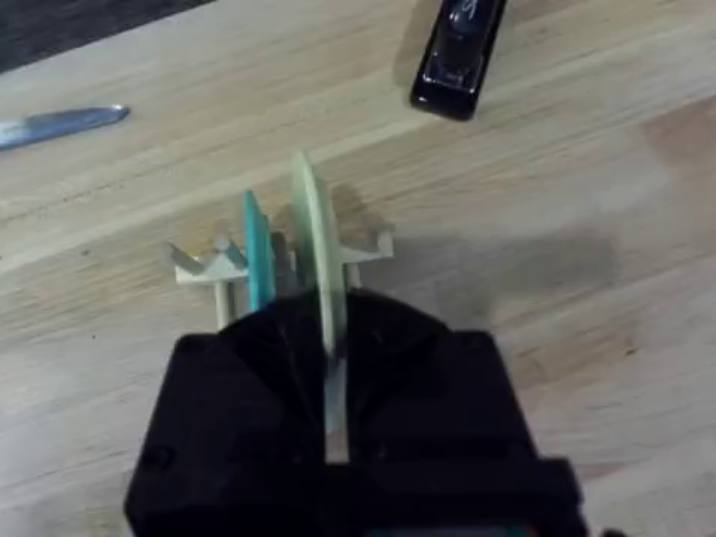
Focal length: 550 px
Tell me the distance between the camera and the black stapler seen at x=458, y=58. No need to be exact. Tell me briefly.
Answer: Approximately 320 mm.
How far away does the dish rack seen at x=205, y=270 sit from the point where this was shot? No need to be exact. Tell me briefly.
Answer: Depth: 317 mm.
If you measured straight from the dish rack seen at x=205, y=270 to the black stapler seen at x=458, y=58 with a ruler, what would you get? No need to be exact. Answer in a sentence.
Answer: I'd say 193 mm.
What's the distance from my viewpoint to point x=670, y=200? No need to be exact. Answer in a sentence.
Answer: It's 341 mm away.
